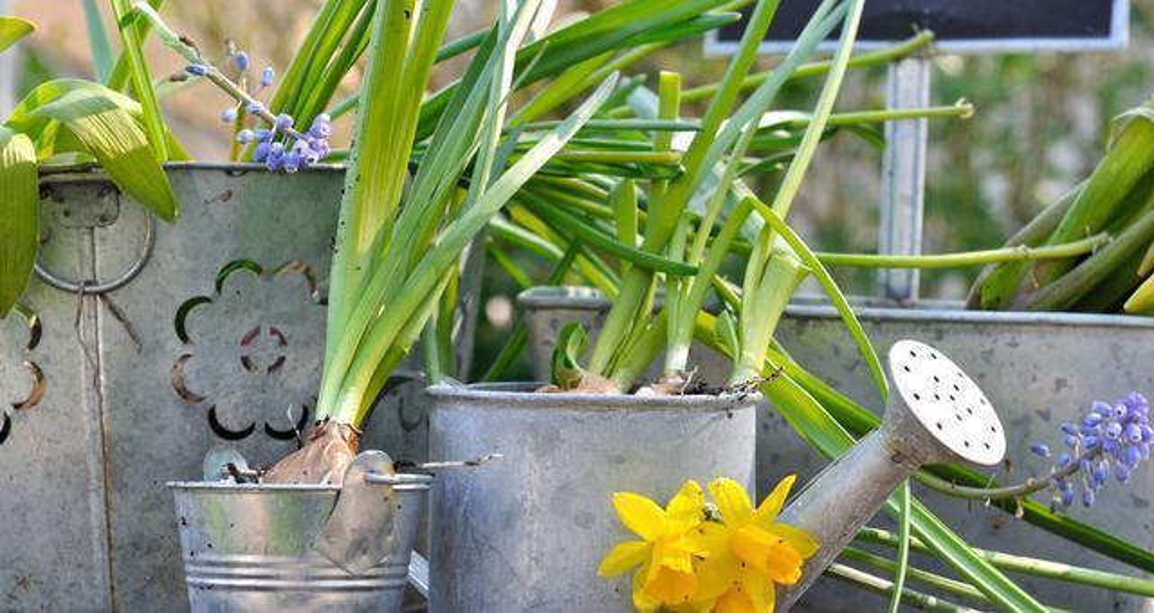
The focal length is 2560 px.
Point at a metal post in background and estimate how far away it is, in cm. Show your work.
Position in the image: (904, 175)
Edge pixels: (898, 301), (911, 58)
Apparent span = sqrt((911 - 898)**2 + (301 - 58)**2) = 243 px
True span ~ 11.2 cm
Depth = focal length * true span / apparent span = 2560 * 11.2 / 243 = 118.0 cm
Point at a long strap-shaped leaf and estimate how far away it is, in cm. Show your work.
Position in the image: (458, 242)
Edge pixels: (339, 404), (613, 76)
Apparent span = sqrt((613 - 339)**2 + (404 - 76)**2) = 427 px
True span ~ 14.3 cm
Depth = focal length * true span / apparent span = 2560 * 14.3 / 427 = 85.7 cm
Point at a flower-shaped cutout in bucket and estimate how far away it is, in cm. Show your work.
Position in the image: (253, 350)
Edge pixels: (237, 439), (269, 269)
Apparent span = sqrt((269 - 237)**2 + (439 - 269)**2) = 173 px
True span ~ 6.0 cm
Depth = focal length * true span / apparent span = 2560 * 6.0 / 173 = 88.8 cm
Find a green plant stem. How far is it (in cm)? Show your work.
Position in the image: (788, 123)
Edge pixels: (522, 127), (972, 112)
Apparent span = sqrt((972 - 522)**2 + (127 - 112)**2) = 450 px
True span ~ 18.2 cm
Depth = focal length * true span / apparent span = 2560 * 18.2 / 450 = 103.5 cm
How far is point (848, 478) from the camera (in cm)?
80.7
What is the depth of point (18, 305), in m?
0.884
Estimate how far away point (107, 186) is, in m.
0.878
